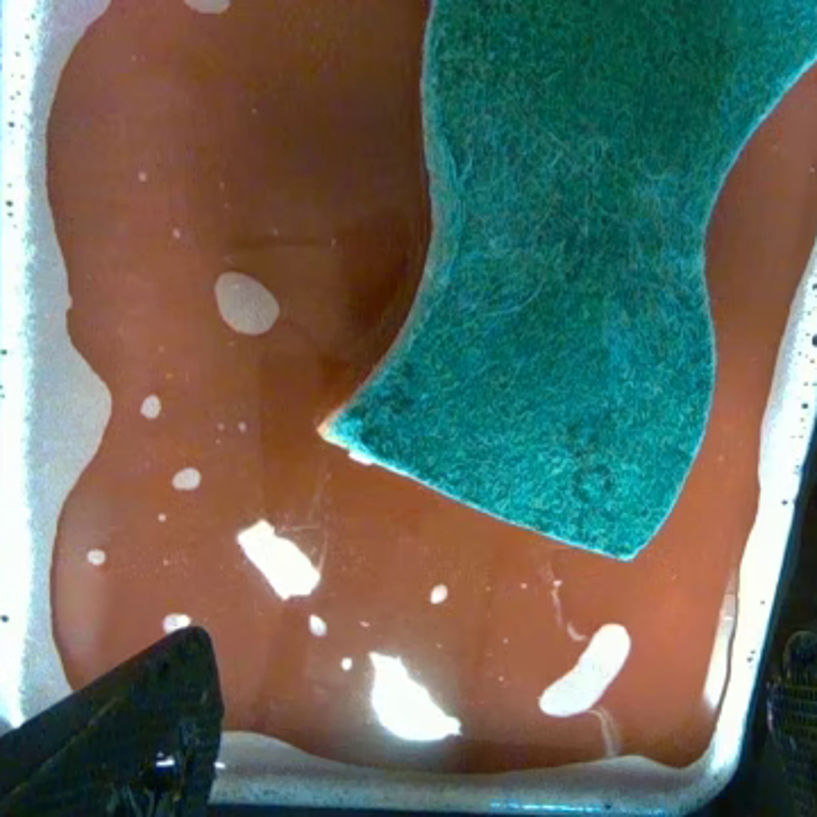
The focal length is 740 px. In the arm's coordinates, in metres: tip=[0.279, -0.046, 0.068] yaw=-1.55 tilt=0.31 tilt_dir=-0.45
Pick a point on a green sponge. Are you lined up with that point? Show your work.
Green sponge: at (529, 405)
Where the gripper would land: (447, 506)
Gap right in the picture ≈ 0.013 m
Gap up in the picture ≈ 0.027 m
Picture right, in the arm's axes = (cos(yaw), sin(yaw)) = (cos(-1.55), sin(-1.55)) = (0.021, -1.000)
Picture up, in the arm's axes = (-sin(yaw), cos(yaw)) = (1.000, 0.021)
Move = gap right × picture right + gap up × picture up = 0.013 × (0.021, -1.000) + 0.027 × (1.000, 0.021) = (0.027, -0.012) m
Target = tip + move = (0.279, -0.046) + (0.027, -0.012) = (0.306, -0.058) m
Length of the move = √(0.027² + (-0.012)²) = 0.030 m
Lined up (within 0.02 m)? 0.030 ≥ 0.02, so no
